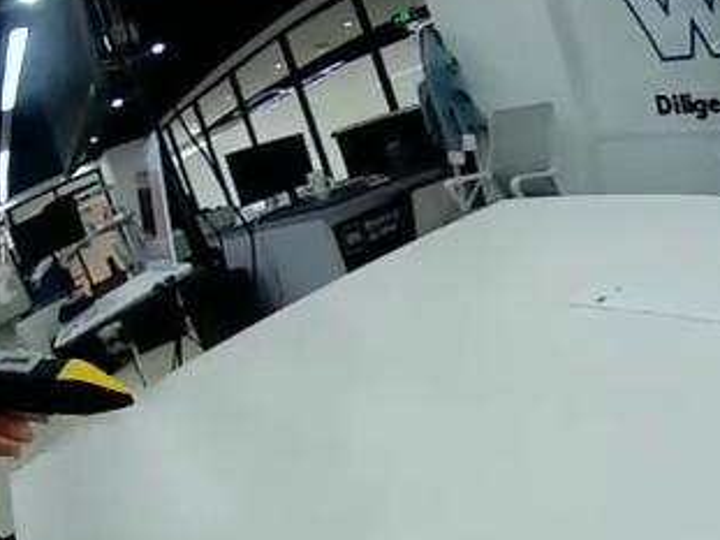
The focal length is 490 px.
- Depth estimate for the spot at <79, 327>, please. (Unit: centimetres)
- 72 centimeters
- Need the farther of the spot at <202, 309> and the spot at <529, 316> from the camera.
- the spot at <202, 309>
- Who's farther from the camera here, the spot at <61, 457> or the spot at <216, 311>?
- the spot at <216, 311>
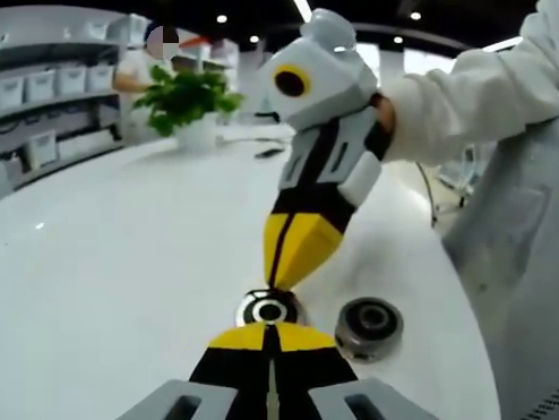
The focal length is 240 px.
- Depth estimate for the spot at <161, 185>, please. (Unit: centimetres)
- 42 centimeters
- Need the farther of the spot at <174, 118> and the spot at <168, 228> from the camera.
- the spot at <174, 118>
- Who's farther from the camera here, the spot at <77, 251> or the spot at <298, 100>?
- the spot at <77, 251>
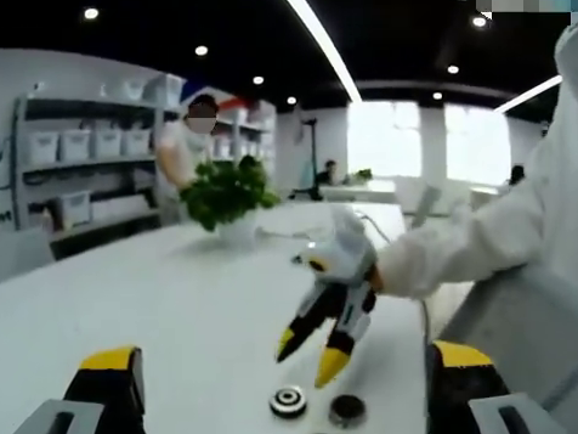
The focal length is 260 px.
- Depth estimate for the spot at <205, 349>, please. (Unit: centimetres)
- 36 centimeters
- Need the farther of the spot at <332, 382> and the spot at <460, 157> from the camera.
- the spot at <460, 157>
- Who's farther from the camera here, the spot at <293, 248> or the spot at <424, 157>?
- the spot at <424, 157>
